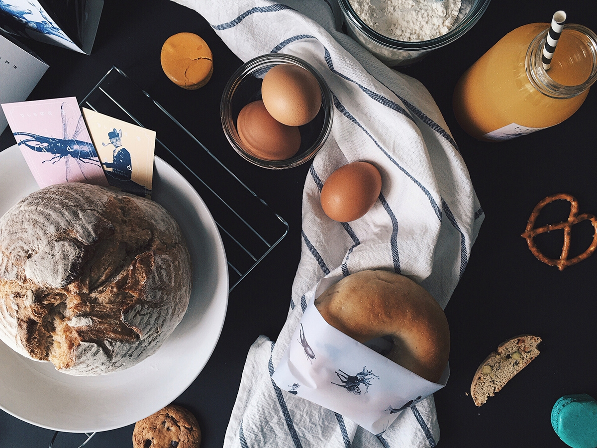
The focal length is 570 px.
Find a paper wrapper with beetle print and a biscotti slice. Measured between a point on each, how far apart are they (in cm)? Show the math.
Paper wrapper with beetle print: at (348, 371), depth ≈ 45.9 cm
Biscotti slice: at (503, 366), depth ≈ 52.6 cm
Offset across the image ≈ 15.0 cm
Depth offset = 52.6 - 45.9 = 6.7 cm
Distance = √(offset across the image² + depth offset²) = √(15.0² + 6.7²) = 16.4 cm
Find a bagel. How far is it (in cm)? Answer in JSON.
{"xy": [391, 318], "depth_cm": 45.6}
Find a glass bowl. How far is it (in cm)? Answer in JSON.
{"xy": [251, 93], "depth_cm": 49.6}
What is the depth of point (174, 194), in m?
0.482
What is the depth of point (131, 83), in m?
0.528
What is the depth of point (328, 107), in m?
0.481
